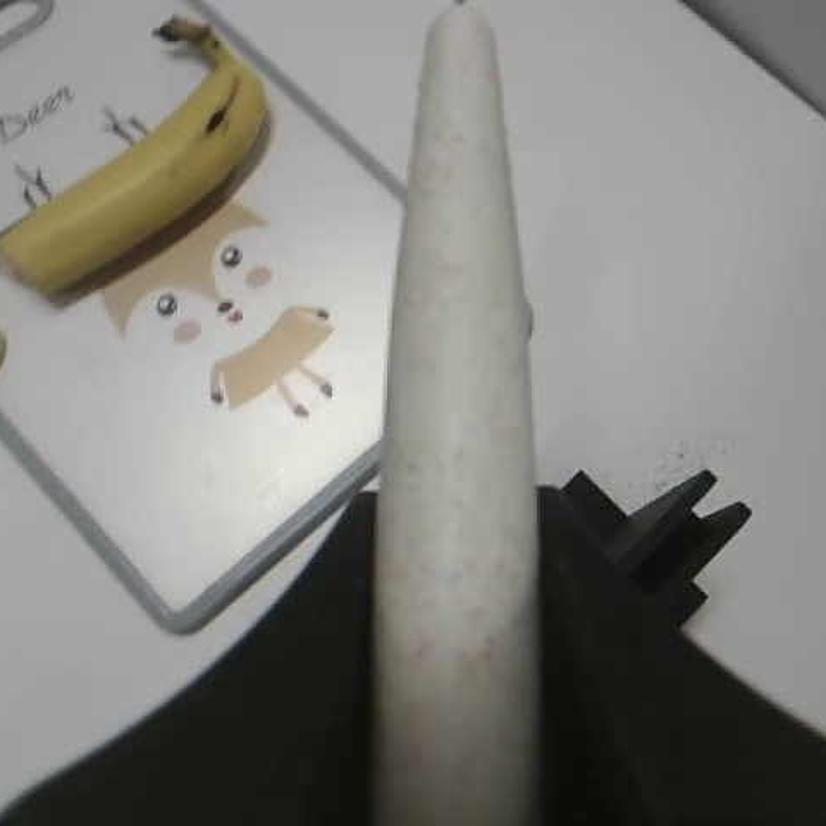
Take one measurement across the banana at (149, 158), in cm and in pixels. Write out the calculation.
Actual size ~ 15.0 cm
Endpoints: (45, 293), (231, 54)
Apparent size = sqrt((231 - 45)**2 + (293 - 54)**2) = 303 px
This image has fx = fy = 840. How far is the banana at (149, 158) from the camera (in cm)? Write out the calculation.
Distance = focal length * actual size / apparent size = 840 * 15.0 / 303 = 41.6 cm
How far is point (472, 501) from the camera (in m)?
0.096
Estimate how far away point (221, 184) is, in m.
0.429
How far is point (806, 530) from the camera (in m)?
0.394
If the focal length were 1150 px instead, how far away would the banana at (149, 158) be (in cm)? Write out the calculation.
Distance = focal length * actual size / apparent size = 1150 * 15.0 / 303 = 56.9 cm
